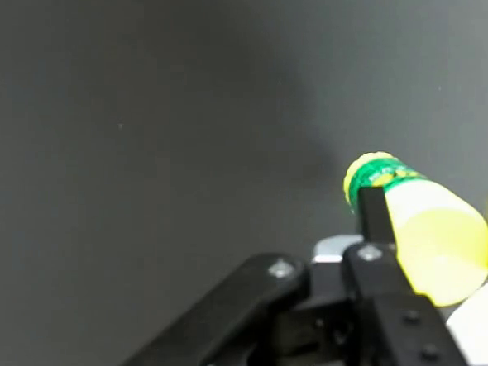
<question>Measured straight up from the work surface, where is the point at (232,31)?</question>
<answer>0.0 inches</answer>
